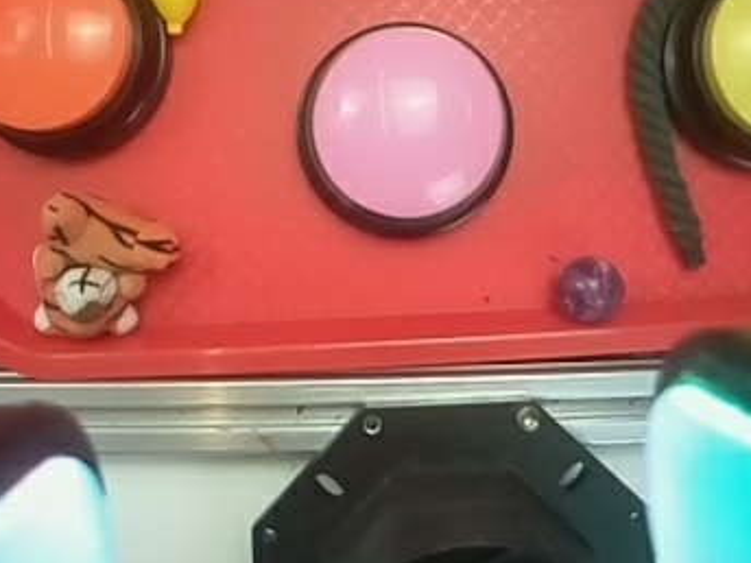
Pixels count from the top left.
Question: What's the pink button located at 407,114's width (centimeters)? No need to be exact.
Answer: 8 centimeters or so.

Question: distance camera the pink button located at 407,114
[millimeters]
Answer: Close to 272 millimeters.

